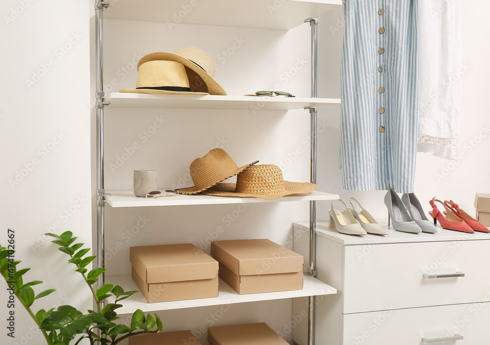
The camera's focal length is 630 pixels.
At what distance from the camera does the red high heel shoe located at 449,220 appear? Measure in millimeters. 2437 mm
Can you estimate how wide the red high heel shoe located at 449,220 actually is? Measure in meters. 0.065 m
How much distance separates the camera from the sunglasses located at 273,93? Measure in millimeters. 2149 mm
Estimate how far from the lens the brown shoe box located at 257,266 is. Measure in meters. 2.094 m
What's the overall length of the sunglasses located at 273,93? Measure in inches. 5.2 in
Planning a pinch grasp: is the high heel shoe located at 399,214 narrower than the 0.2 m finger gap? yes
